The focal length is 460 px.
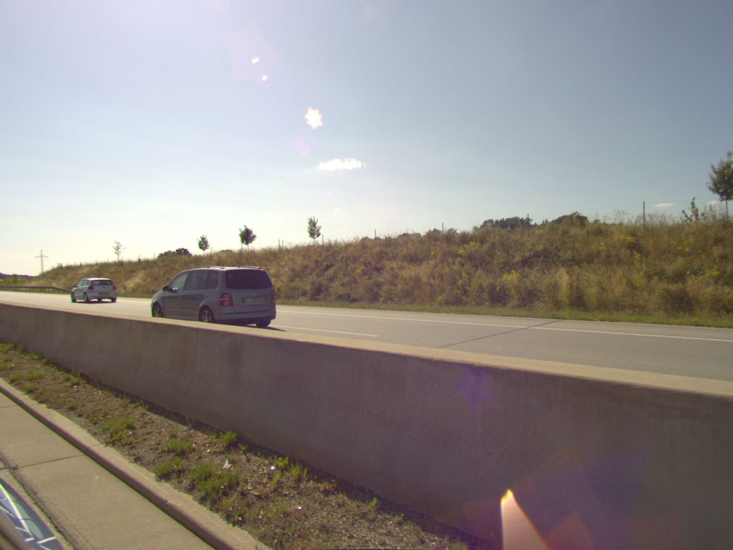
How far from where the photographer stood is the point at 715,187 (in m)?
22.1

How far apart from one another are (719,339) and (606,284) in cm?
852

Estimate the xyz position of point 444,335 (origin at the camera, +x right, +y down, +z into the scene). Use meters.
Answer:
(1.75, 1.31, 10.19)

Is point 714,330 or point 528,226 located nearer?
point 714,330

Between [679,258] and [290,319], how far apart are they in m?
15.3

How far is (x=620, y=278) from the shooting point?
56.9ft

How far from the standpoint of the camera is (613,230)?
2036 centimetres

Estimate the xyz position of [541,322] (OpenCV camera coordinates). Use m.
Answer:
(4.96, 1.30, 12.90)

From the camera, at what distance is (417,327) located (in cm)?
1196

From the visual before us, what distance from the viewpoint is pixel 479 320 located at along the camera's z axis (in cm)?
1378

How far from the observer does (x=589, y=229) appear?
22.0m

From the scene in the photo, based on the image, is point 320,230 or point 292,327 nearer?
point 292,327

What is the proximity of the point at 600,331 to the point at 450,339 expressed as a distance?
3932mm

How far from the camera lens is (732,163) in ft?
70.6

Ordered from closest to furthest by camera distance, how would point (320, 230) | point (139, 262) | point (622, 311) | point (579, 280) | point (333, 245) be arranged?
1. point (622, 311)
2. point (579, 280)
3. point (333, 245)
4. point (320, 230)
5. point (139, 262)

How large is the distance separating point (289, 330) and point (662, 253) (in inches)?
617

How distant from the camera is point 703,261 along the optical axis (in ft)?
53.2

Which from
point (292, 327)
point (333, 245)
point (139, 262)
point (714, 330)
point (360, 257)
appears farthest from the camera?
point (139, 262)

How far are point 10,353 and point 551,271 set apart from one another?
18614mm

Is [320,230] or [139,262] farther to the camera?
[139,262]

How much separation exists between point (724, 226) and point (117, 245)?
81322 mm

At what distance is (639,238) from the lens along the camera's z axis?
1905 cm

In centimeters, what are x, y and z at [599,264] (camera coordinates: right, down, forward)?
(959, -41, 1864)
